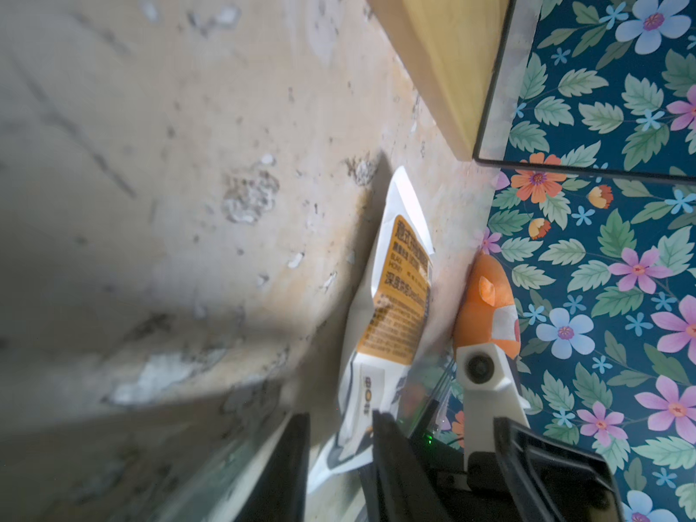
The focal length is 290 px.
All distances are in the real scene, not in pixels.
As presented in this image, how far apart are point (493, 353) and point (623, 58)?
610mm

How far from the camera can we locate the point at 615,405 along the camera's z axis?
1.742 ft

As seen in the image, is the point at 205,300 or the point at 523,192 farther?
the point at 523,192

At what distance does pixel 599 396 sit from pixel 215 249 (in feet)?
2.385

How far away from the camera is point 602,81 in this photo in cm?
52.4

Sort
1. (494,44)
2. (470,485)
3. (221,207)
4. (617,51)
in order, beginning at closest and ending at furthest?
1. (221,207)
2. (470,485)
3. (494,44)
4. (617,51)

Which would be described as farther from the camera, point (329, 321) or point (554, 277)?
point (554, 277)

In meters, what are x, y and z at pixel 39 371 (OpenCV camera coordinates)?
(-0.048, 0.016, 0.044)

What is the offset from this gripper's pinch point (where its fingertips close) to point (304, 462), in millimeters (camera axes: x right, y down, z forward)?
(-12, 1, -14)

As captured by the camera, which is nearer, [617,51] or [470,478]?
[470,478]

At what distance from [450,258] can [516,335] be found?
0.219 metres

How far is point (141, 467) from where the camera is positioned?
0.061 m

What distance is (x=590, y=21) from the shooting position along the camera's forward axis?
1.727ft

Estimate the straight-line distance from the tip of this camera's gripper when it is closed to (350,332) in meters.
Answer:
0.034

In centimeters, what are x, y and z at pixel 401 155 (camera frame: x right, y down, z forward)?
(2.5, -4.7, 14.1)

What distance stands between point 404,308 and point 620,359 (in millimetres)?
615

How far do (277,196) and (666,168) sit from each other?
0.698 metres

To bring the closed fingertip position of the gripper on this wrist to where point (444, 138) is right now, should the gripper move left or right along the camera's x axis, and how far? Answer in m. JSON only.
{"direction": "right", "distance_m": 0.064}

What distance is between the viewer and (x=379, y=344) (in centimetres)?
13.2

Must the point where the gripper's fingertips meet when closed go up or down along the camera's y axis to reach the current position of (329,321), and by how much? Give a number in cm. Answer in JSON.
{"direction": "up", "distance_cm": 2.8}

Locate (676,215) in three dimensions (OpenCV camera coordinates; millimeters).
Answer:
(544, -70, 489)

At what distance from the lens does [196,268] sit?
6.3 centimetres

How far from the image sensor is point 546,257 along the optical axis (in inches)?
22.73

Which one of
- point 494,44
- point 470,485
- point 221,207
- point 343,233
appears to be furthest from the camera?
point 494,44

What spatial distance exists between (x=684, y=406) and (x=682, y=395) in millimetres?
18

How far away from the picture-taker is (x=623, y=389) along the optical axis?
52.5 cm

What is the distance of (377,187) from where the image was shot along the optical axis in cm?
12.7
